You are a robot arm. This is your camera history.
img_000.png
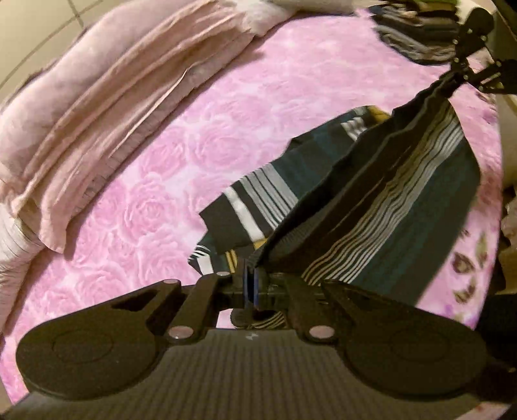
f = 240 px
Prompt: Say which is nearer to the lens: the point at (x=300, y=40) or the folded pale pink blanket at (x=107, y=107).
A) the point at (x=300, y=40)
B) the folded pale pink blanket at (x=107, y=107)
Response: B) the folded pale pink blanket at (x=107, y=107)

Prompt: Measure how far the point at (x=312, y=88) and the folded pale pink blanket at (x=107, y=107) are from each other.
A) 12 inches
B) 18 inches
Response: B) 18 inches

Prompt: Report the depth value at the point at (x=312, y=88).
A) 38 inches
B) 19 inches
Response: B) 19 inches

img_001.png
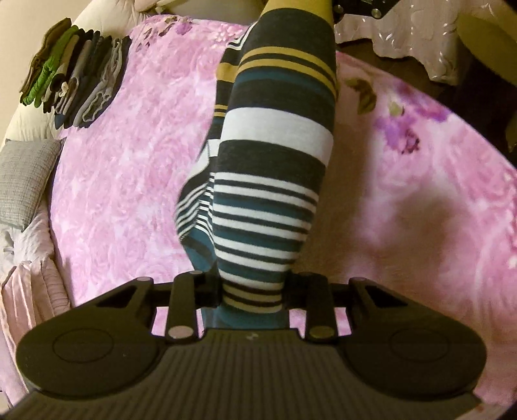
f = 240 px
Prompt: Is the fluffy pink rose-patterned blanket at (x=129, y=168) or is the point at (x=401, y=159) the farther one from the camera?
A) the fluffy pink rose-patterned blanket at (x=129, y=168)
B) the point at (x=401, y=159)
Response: A) the fluffy pink rose-patterned blanket at (x=129, y=168)

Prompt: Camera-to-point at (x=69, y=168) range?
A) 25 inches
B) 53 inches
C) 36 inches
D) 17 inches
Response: A) 25 inches

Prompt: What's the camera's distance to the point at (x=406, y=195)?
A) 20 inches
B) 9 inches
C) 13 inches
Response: B) 9 inches

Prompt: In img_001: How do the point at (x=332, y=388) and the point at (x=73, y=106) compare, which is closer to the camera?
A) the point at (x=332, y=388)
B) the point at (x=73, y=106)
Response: A) the point at (x=332, y=388)

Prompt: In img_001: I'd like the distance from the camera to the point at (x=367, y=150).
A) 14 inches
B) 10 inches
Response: B) 10 inches

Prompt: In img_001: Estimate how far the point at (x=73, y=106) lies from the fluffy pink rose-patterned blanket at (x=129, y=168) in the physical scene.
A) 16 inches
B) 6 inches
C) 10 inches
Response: A) 16 inches

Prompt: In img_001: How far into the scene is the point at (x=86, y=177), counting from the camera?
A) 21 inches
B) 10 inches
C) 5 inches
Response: A) 21 inches

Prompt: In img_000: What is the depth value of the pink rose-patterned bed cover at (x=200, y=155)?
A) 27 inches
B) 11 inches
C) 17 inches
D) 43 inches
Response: C) 17 inches

